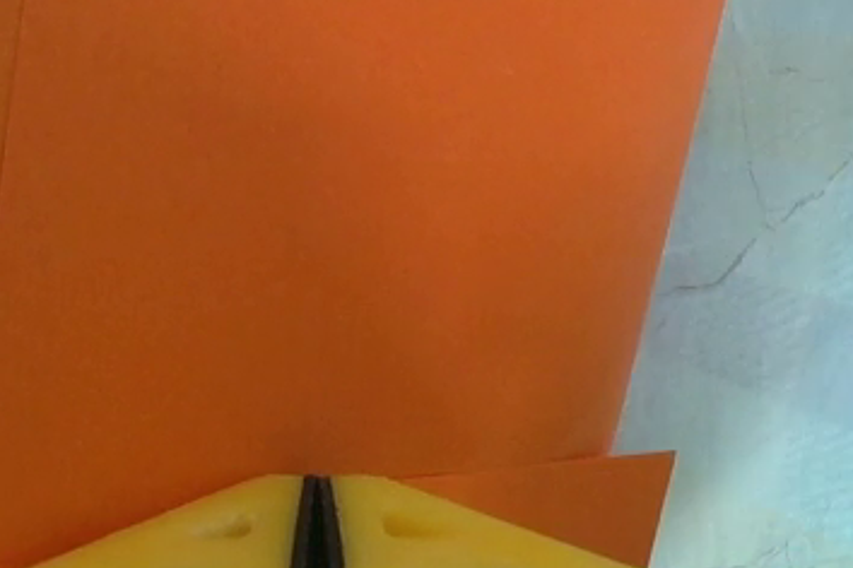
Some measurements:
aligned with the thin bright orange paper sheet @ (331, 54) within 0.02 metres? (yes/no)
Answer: No.
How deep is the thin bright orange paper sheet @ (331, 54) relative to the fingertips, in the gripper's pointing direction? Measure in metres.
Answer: 0.013 metres.
